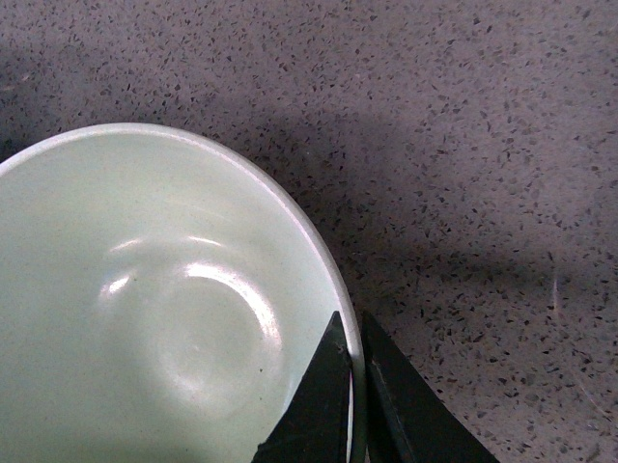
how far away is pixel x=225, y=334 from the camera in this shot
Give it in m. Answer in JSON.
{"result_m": 0.142}

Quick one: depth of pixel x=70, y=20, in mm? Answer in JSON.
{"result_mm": 185}

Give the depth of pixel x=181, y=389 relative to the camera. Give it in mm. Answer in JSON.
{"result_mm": 142}

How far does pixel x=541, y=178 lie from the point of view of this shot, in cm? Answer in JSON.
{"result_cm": 14.0}

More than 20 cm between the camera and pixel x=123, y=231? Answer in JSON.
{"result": false}

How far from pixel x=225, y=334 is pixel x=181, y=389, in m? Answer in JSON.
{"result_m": 0.027}

